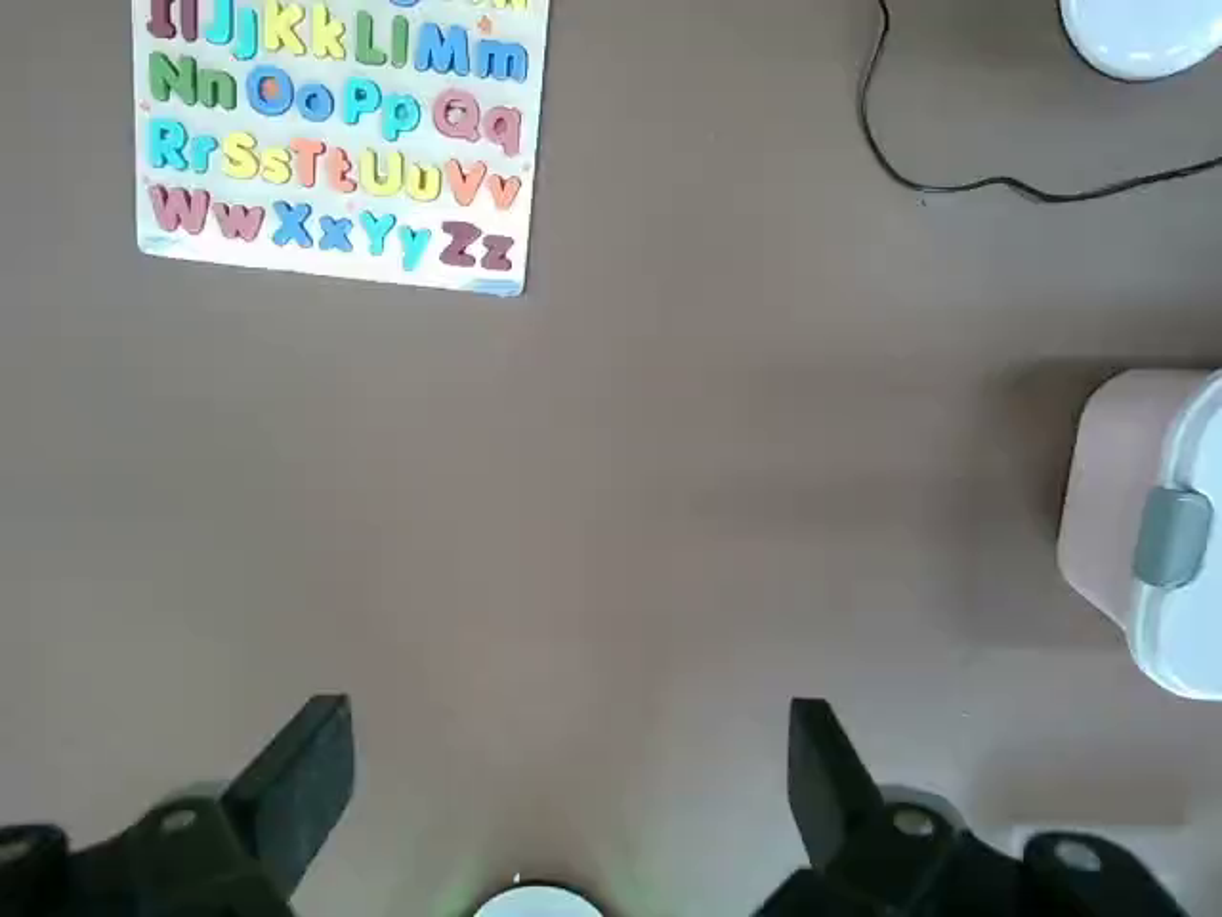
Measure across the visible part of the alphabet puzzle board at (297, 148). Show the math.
Actual size ≈ 30.1 cm
Endpoints: (136, 148), (535, 148)
Size in pixels = 535 - 136 = 399 px
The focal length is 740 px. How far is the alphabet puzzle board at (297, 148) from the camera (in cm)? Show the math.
Depth = focal length * actual size / size in pixels = 740 * 30.1 / 399 = 55.8 cm
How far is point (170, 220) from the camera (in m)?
0.565
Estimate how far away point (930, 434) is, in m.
0.615
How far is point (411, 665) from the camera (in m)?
0.659
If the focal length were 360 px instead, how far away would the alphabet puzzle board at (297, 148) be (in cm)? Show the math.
Depth = focal length * actual size / size in pixels = 360 * 30.1 / 399 = 27.2 cm
